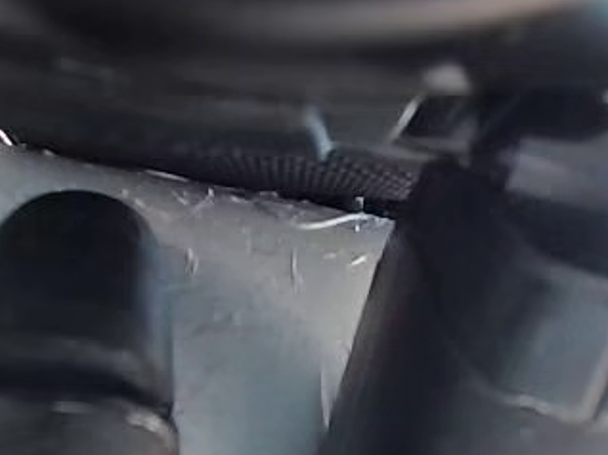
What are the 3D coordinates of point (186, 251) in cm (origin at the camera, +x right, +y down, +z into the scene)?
(-1.7, 0.4, 8.7)

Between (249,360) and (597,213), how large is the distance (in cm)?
5.0

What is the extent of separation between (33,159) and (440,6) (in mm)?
62

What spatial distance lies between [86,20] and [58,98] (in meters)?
0.011

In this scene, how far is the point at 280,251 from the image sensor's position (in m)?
0.091

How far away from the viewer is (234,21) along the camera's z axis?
5.3 cm

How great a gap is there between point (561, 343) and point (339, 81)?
31 millimetres

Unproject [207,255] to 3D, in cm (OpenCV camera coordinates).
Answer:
(-1.4, 0.4, 8.8)

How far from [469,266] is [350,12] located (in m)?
0.025

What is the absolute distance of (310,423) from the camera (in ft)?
0.264

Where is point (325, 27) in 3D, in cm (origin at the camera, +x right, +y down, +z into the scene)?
(0.2, -1.7, 5.3)

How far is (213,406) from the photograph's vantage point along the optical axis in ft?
0.259

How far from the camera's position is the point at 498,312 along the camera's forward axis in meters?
0.052

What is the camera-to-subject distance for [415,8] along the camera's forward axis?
0.172ft

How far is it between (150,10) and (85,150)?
0.118 ft

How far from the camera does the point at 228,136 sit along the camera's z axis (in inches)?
2.55

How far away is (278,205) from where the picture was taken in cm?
9.4

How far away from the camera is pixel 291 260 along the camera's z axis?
91 millimetres
